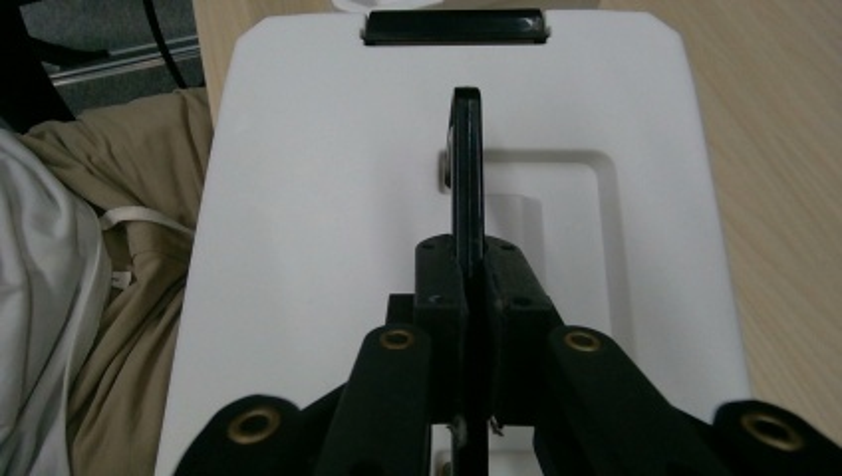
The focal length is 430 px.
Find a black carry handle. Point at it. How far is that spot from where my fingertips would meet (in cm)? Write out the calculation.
Where the fingertips would meet: at (454, 270), depth ≈ 11.2 cm
Black carry handle: at (421, 26), depth ≈ 15.3 cm
Forward = object depth − fingertip depth = 15.3 − 11.2 = 4.1 cm
Right of the fingertips ≈ -0.8 cm
Down from the fingertips ≈ -8.4 cm
Distance = √(forward² + right² + down²) = √(4.1² + (-0.8)² + (-8.4)²) = 9.4 cm
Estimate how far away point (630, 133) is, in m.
0.16
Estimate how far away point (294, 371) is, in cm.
12.8
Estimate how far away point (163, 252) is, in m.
0.39
